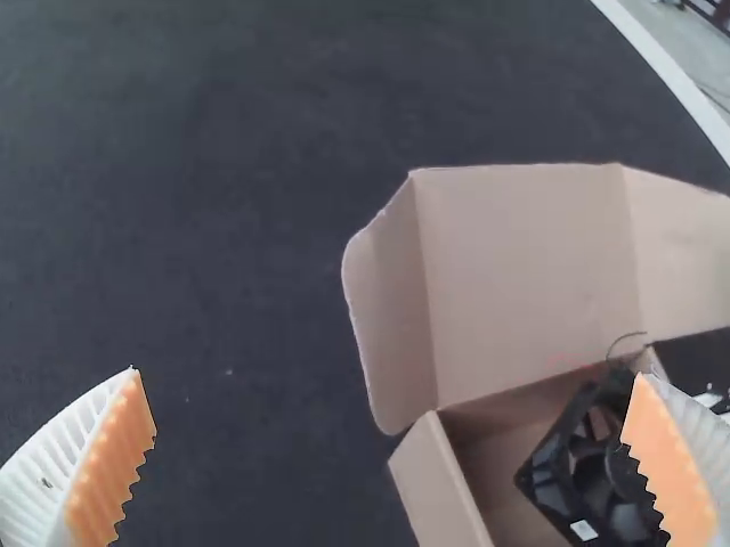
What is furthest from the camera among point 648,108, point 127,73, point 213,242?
point 648,108

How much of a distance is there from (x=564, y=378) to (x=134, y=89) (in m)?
0.48

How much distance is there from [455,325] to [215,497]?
182mm

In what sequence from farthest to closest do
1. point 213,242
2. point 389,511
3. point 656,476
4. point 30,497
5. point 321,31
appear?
point 321,31, point 213,242, point 389,511, point 656,476, point 30,497

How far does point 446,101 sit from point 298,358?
1.163 feet

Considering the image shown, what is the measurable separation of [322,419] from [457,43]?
0.53m

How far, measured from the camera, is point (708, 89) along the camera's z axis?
2950mm

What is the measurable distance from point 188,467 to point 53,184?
0.28m

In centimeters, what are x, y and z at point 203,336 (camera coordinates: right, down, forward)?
(-13.2, 3.6, 42.0)

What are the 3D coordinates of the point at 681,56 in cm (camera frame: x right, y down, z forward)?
(169.9, -134.9, 311.2)

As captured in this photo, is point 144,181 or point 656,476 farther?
point 144,181

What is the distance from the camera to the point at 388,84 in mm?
645

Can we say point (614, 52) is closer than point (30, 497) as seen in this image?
No

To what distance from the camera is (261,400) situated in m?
0.40

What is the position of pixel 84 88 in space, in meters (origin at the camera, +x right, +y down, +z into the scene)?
(-0.312, -0.199, 0.534)

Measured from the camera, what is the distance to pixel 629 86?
814 mm

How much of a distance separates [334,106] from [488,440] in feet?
1.18

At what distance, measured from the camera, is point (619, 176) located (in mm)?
396

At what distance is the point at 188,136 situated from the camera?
528 millimetres

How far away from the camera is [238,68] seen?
0.60 m

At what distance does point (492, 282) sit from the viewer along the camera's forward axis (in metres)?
0.35

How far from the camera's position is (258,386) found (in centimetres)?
41.0

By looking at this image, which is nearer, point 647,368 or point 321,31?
point 647,368
